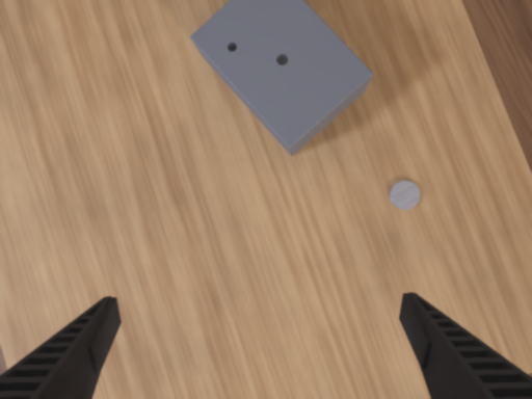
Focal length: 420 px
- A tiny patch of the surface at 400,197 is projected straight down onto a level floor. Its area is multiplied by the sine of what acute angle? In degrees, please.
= 90
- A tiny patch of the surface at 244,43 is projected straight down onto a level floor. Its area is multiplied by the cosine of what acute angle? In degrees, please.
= 0
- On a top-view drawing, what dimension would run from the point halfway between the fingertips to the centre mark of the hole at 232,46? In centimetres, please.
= 14
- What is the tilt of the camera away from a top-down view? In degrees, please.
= 6
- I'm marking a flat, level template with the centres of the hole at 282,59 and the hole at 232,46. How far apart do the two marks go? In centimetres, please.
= 3
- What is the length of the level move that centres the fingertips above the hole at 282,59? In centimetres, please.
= 12
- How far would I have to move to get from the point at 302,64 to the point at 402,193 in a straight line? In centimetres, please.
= 10
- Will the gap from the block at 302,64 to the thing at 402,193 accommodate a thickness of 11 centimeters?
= No.
